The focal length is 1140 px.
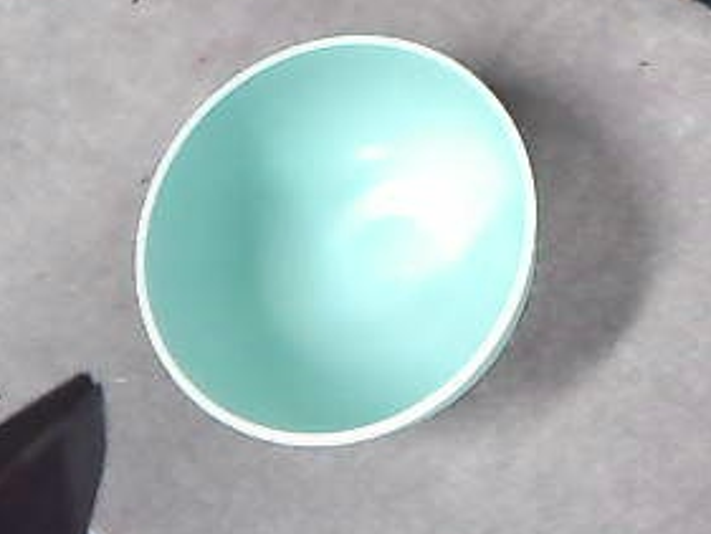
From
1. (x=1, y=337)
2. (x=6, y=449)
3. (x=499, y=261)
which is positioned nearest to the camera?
(x=6, y=449)

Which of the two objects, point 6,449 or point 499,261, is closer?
point 6,449

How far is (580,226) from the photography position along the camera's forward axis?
0.36 m

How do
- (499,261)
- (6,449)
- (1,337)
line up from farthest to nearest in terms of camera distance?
(1,337) > (499,261) > (6,449)

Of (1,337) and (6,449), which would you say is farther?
(1,337)

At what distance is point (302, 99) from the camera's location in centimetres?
36.2

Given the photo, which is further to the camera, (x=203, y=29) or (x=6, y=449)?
(x=203, y=29)

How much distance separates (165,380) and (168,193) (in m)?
0.07

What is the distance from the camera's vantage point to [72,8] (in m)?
0.45

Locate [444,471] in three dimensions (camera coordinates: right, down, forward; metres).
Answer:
(0.027, 0.061, 0.351)

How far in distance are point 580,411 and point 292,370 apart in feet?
0.29

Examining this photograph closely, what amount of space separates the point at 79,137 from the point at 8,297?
0.06 metres

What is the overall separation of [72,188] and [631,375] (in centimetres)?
21.3

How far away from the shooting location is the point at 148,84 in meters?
0.43

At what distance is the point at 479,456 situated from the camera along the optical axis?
349 mm

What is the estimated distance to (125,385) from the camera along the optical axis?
396 mm

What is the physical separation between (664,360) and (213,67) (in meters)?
0.19

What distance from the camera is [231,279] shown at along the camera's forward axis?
36.6 cm

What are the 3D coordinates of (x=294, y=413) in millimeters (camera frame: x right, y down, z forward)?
(-17, 41, 331)

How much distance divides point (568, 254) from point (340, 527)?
0.355 feet

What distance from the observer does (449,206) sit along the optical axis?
0.38m

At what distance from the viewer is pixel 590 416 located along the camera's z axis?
0.34 m

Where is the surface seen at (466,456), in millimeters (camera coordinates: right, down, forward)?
(34, 57, 350)
